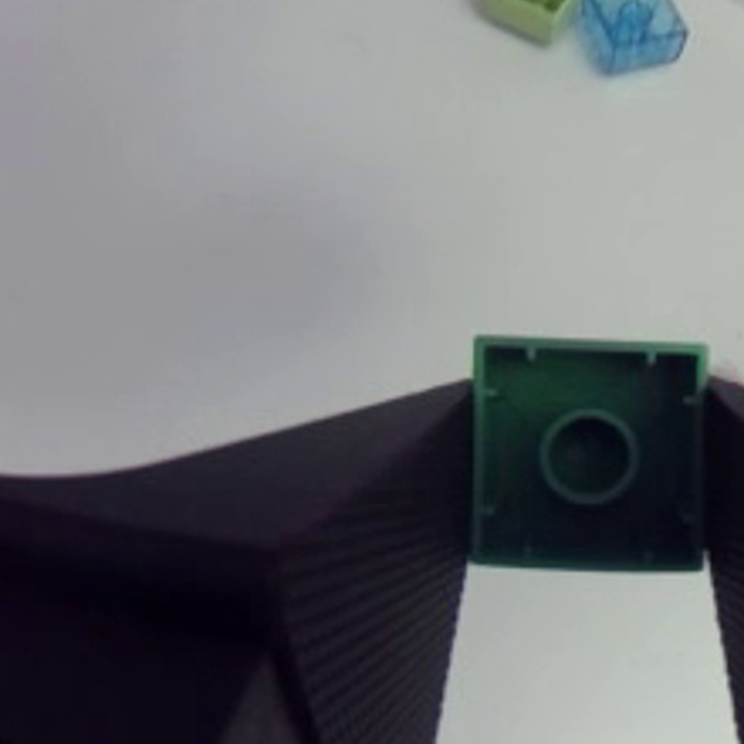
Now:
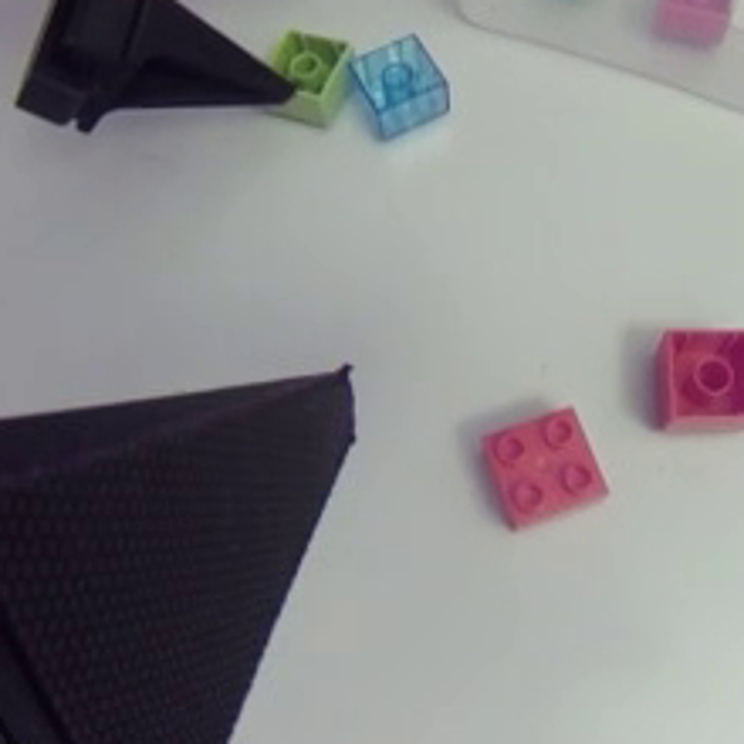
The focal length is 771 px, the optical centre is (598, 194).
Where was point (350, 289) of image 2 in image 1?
[553, 220]
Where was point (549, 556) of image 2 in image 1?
hidden
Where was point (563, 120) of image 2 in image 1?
out of view
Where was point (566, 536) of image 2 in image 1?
hidden
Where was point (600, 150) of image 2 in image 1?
out of view
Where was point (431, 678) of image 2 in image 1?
[569, 632]
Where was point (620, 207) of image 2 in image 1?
out of view
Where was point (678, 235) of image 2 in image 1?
out of view
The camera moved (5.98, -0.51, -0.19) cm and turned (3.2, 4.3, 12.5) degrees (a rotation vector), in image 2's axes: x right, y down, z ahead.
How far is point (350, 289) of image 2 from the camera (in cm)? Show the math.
In image 1: (553, 220)
Lens distortion: too large to triangulate
Depth ≈ 27.4 cm
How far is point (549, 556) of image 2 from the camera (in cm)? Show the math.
In image 1: hidden, so can't triangulate
Depth ≈ 23.2 cm
